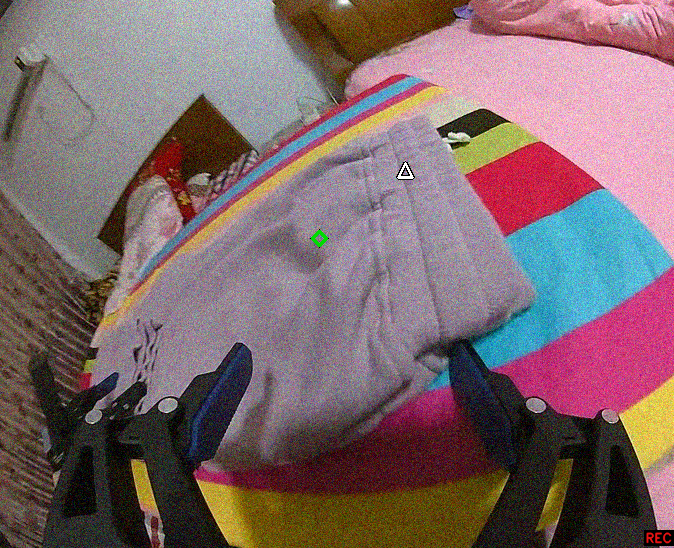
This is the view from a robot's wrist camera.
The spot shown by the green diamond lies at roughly 175 millimeters from the camera.
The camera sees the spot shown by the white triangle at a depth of 165 millimeters.
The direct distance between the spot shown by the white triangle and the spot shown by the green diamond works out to 67 millimeters.
